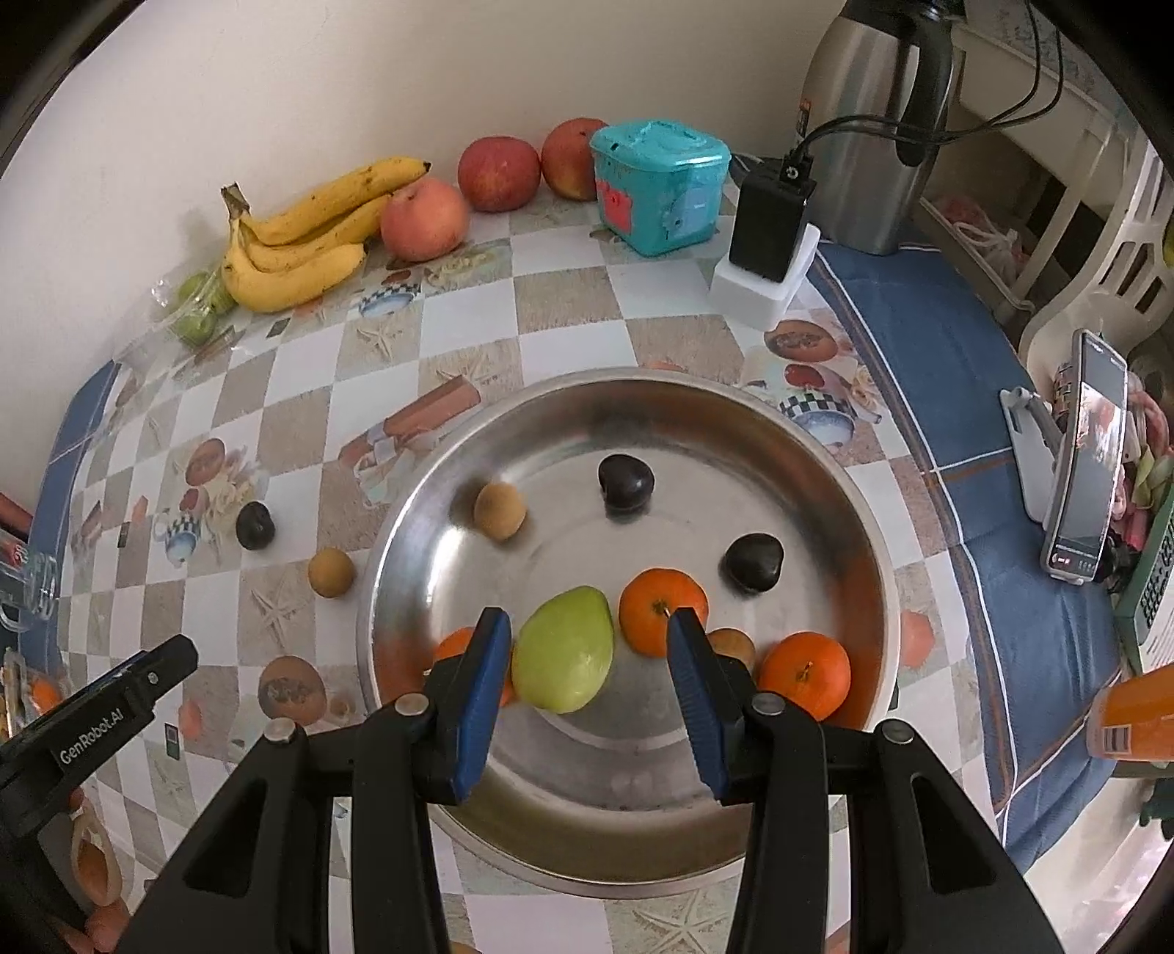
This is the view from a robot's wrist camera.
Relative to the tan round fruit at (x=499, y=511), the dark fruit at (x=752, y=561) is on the right in the image.
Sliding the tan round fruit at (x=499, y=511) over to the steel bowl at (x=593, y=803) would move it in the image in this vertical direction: down.
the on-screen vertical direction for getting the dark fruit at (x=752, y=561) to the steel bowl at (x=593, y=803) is down
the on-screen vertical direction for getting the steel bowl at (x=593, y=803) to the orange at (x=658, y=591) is up
